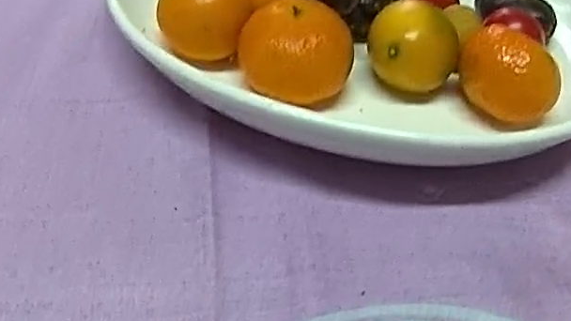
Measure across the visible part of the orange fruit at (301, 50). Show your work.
Physical size ≈ 4.3 cm
Edges: (240, 38), (352, 61)
Apparent size = √((352 - 240)² + (61 - 38)²) = 114 px
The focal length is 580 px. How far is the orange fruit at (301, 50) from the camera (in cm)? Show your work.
Depth = focal length · physical size / apparent size = 580 · 4.3 / 114 = 21.9 cm
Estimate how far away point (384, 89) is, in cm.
23.2
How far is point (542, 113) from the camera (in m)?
0.201
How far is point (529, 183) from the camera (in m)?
0.203
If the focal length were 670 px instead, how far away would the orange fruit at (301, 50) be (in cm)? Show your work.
Depth = focal length · physical size / apparent size = 670 · 4.3 / 114 = 25.3 cm
